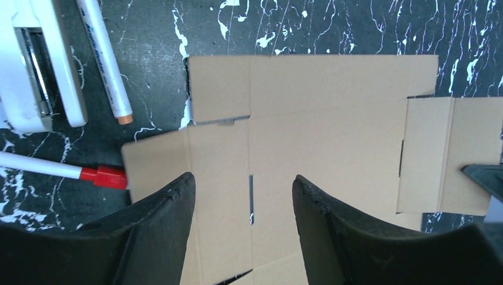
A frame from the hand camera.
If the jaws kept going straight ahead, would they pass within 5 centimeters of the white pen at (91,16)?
Nope.
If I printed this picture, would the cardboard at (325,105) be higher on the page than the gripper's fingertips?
Yep.
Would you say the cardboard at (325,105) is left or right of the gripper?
Going by the photo, right.
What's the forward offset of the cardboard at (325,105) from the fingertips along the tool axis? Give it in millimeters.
About 140 millimeters.
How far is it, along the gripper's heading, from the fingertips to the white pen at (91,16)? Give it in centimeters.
Close to 9.3 centimeters.
